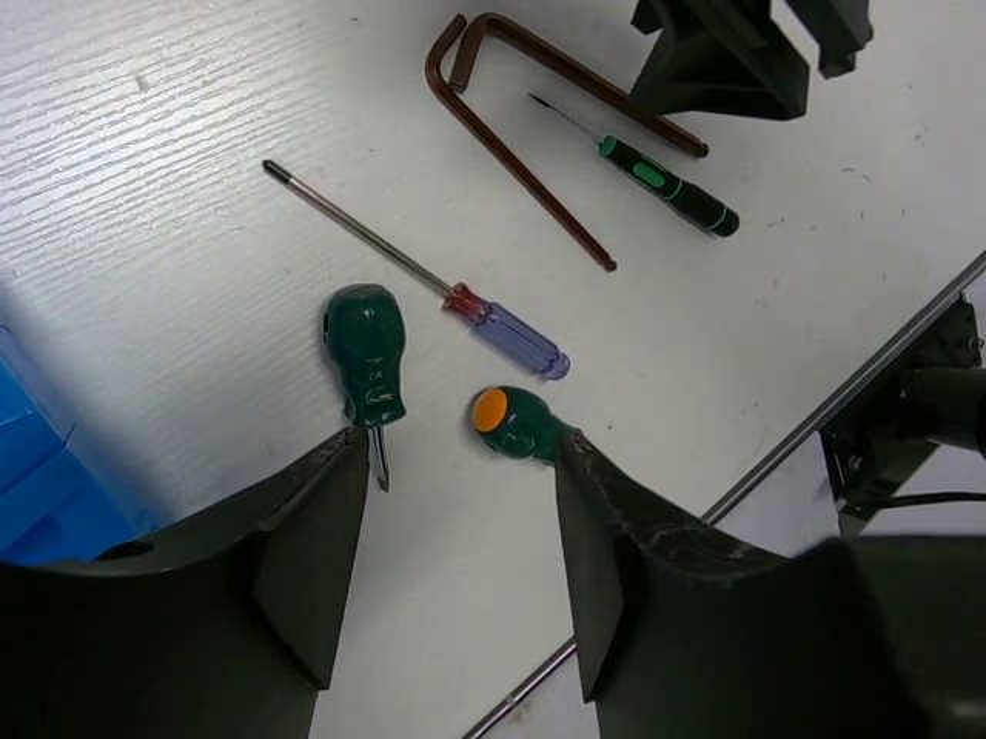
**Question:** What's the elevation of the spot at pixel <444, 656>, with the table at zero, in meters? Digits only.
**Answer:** 0.000

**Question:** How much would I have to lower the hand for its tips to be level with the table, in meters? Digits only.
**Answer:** 0.139

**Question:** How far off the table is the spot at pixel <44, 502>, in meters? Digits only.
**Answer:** 0.066

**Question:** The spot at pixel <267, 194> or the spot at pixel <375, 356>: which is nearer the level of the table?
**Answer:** spot at pixel <267, 194>

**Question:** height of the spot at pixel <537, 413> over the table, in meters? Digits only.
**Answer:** 0.027

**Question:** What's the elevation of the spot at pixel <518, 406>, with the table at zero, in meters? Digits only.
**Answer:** 0.025

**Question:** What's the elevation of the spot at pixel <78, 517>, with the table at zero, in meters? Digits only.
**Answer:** 0.054

